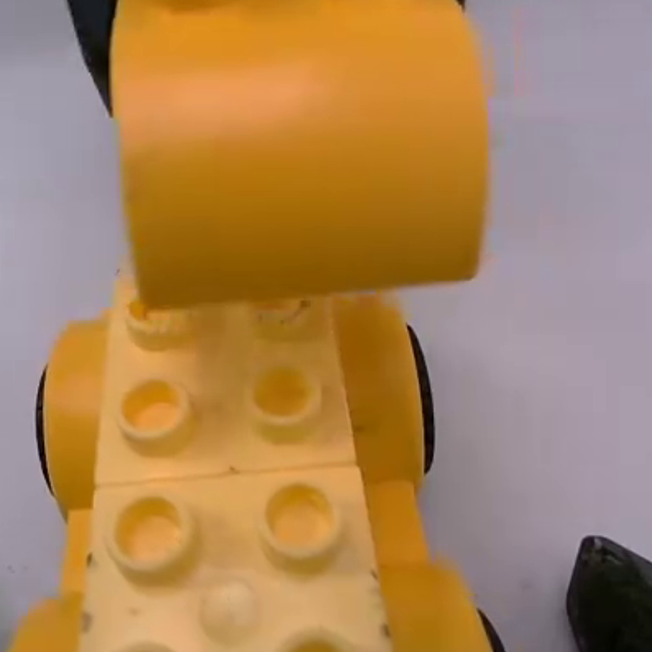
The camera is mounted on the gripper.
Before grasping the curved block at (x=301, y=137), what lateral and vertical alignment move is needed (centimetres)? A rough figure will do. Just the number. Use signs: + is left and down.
0, -6
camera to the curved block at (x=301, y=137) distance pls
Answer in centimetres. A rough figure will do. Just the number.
5
